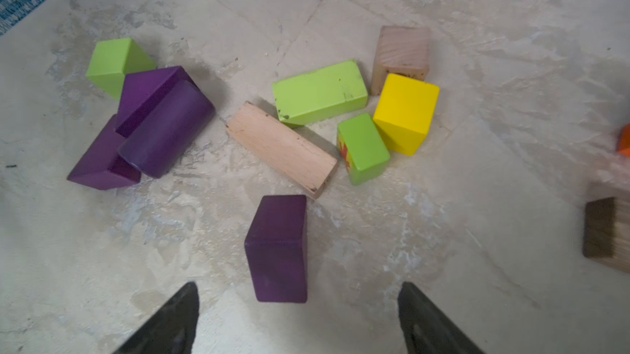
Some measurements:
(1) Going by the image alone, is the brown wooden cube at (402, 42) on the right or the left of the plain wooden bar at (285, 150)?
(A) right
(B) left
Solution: A
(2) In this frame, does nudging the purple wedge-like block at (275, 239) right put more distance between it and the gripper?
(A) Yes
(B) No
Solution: B
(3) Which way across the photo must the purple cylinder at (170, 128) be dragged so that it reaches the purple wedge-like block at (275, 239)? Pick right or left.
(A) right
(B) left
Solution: A
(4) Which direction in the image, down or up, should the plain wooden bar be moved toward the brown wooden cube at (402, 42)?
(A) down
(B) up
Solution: B
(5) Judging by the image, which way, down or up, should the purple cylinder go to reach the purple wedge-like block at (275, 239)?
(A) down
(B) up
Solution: A
